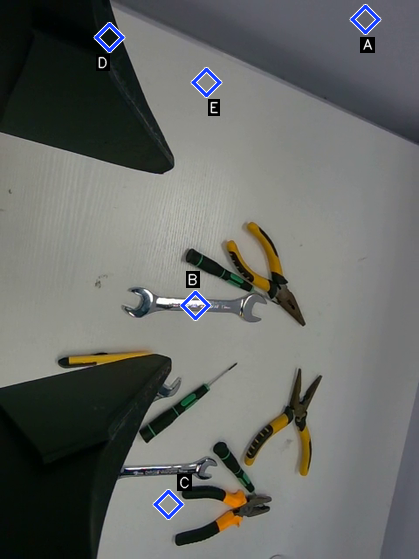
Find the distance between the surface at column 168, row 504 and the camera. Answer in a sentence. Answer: The range from the camera to the surface at column 168, row 504 is 0.428 m.
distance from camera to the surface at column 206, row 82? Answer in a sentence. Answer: Seen from the camera, the surface at column 206, row 82 lies at a depth of 0.390 m.
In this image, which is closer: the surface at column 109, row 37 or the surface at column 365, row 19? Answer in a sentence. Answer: Between the surface at column 365, row 19 and the surface at column 109, row 37, the nearer to the camera turns out to be the surface at column 109, row 37.
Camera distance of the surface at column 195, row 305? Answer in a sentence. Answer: In this image, the depth of the surface at column 195, row 305 is roughly 0.412 m.
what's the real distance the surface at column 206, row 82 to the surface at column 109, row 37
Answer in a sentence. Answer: The direct distance between the surface at column 206, row 82 and the surface at column 109, row 37 works out to 0.356 m.
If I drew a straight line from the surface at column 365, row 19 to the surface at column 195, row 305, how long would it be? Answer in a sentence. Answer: The surface at column 195, row 305 lies at a distance from the surface at column 365, row 19 of about 0.353 m.
